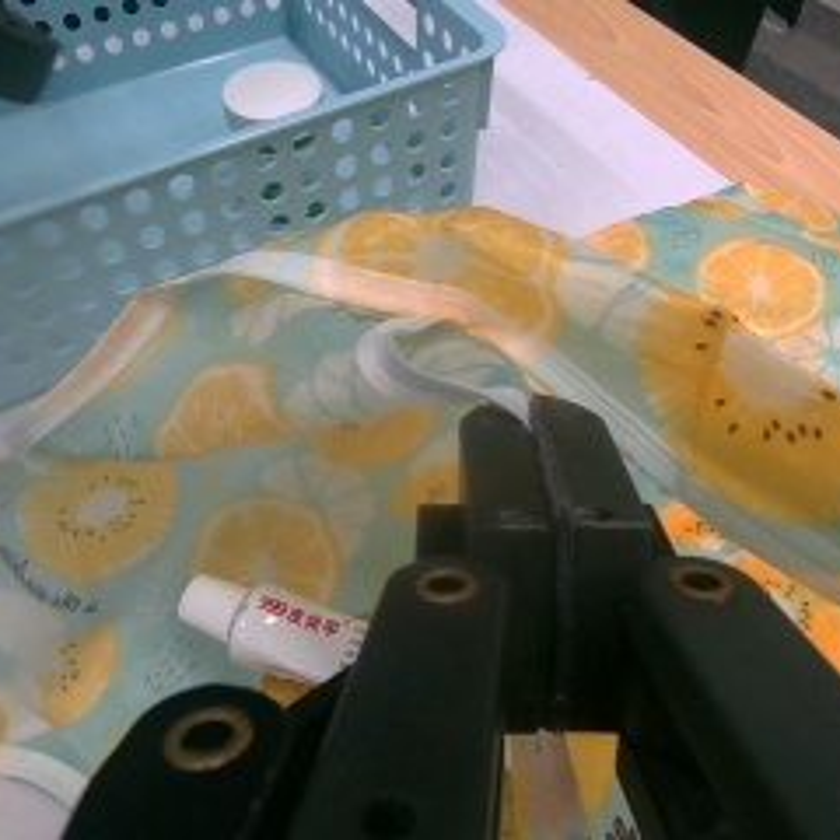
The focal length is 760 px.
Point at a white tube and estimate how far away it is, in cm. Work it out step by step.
Location: (274, 628)
Edges: (255, 668), (282, 588)
Size in the image = √((282 − 255)² + (668 − 588)²) = 84 px
Physical size ≈ 2.0 cm
Distance from the camera = focal length × physical size ÷ size in the image = 760 × 2.0 ÷ 84 = 18.1 cm
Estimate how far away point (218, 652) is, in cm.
22.2
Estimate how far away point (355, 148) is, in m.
0.275
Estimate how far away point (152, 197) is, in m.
0.247
